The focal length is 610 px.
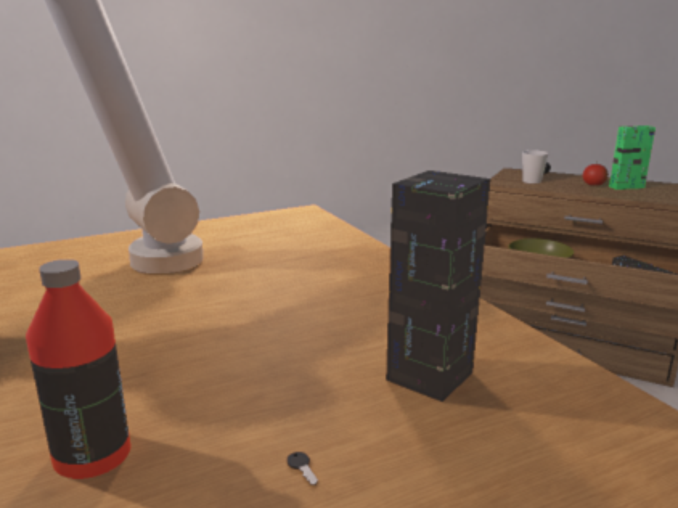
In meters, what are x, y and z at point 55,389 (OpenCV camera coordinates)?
(-0.229, 0.109, 0.479)

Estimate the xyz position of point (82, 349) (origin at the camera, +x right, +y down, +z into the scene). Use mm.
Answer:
(-204, 76, 475)

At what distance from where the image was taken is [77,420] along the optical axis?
491mm

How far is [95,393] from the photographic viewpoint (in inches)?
19.35

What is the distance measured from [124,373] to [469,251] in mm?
399

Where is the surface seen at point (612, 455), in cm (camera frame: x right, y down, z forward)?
(24.2, 17.9, 54.9)

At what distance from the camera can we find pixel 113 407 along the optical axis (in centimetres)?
51.0

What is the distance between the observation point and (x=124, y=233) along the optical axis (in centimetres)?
114.0

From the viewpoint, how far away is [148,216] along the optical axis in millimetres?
907

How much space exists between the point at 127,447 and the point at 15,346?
0.938ft

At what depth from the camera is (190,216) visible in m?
0.94

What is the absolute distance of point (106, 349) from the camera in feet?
1.62

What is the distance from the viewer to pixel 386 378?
65.9 cm

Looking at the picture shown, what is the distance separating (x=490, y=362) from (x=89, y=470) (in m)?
0.43

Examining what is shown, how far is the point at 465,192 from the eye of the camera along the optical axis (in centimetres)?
56.0

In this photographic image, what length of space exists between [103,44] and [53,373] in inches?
20.57
